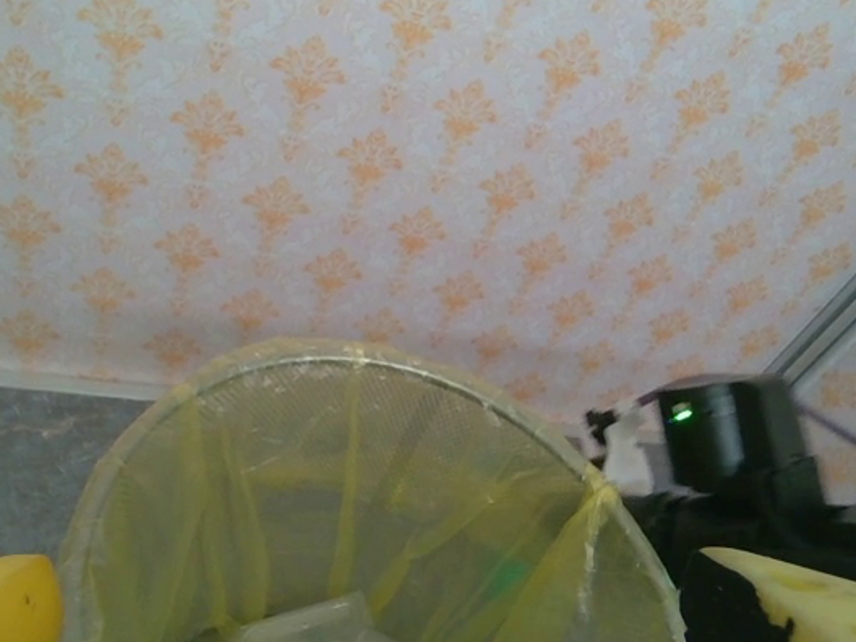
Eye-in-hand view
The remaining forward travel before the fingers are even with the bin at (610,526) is 18 cm.
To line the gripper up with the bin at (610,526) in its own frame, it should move 12 cm right and 15 cm down.
